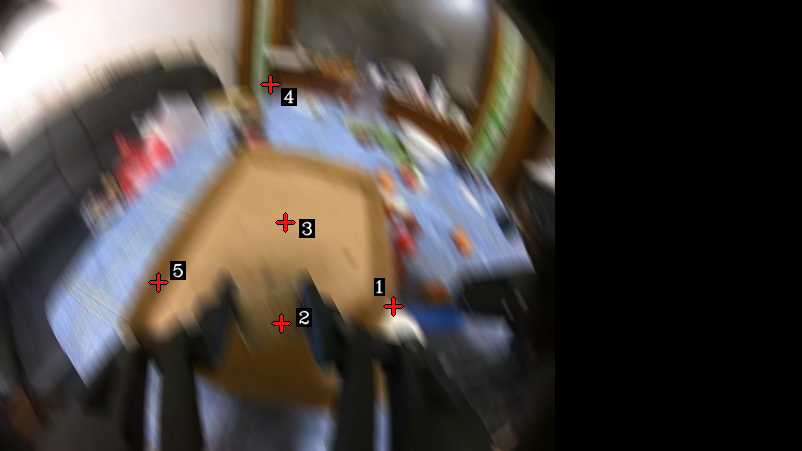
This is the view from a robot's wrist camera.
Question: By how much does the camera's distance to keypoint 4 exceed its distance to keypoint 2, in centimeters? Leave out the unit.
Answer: 105.6

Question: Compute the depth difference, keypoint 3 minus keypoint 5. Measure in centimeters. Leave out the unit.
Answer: 8.7

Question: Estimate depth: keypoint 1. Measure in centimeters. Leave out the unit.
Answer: 11.5

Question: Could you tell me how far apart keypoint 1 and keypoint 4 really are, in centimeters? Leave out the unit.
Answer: 141.4

